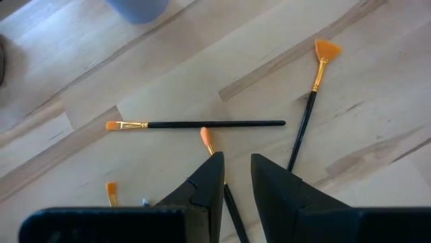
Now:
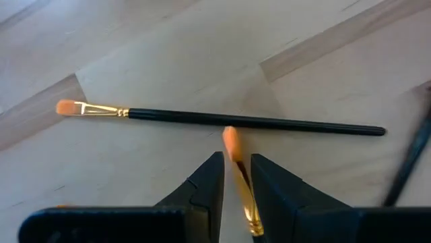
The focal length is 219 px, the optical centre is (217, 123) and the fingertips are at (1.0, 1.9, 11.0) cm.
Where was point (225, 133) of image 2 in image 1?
[201, 131]
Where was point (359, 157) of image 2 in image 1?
[273, 138]
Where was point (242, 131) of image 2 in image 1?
[210, 129]
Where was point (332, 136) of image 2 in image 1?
[258, 128]
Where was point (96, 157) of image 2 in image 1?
[130, 152]
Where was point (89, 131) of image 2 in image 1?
[125, 138]
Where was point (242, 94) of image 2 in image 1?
[209, 109]
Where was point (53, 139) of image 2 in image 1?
[104, 144]
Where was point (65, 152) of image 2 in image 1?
[111, 151]
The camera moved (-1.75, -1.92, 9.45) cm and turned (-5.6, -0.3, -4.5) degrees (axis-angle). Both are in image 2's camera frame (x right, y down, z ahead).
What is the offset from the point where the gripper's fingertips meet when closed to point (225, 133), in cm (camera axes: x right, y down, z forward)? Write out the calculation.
Same point in image 1: (201, 131)
Lens distortion: small
Without the rotation = (201, 131) rotated by (5.6, 0.3, 4.5) degrees = (202, 108)
Shift in y = 108 - 133 = -25 px
Pixels from centre = 108 - 123 = -15 px
Depth = (focal length × move down - pixels from centre × move ahead) / shift = (219 × (-1.92) - (-15) × 9.45) / (-25) = (-420.48 - (-141.75)) / (-25) = -278.73 / (-25) = 11.1 cm
Right of the camera = (x - centre x) × depth / focal length = (225 - 217) × 11.1 / 219 = 0.4 cm
Down from the camera = (y - centre y) × depth / focal length = (133 - 123) × 11.1 / 219 = 0.5 cm
Offset = (right, down, depth) - fingertips = (0.4, 0.5, 11.1) - (1.0, 1.9, 11.0) = (-0.6, -1.4, 0.1) cm
Would closing now pinch that exact spot? maybe
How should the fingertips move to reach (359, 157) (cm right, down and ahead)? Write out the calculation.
Same point in image 1: (273, 138)
Lens distortion: small
Without the rotation = (273, 138) rotated by (5.6, 0.3, 4.5) degrees = (274, 121)
Shift in x = 274 - 359 = -85 px
Pixels from centre = 274 - 217 = 57 px
Depth = (focal length × move right - pixels from centre × move ahead) / shift = (219 × (-1.75) - 57 × 9.45) / (-85) = (-383.25 - 538.65) / (-85) = -921.9 / (-85) = 10.8 cm
Right of the camera = (x - centre x) × depth / focal length = (359 - 217) × 10.8 / 219 = 7.0 cm
Down from the camera = (y - centre y) × depth / focal length = (157 - 123) × 10.8 / 219 = 1.7 cm
Offset = (right, down, depth) - fingertips = (7.0, 1.7, 10.8) - (1.0, 1.9, 11.0) = (6.0, -0.2, -0.2) cm
Would closing now pinch that exact spot? no
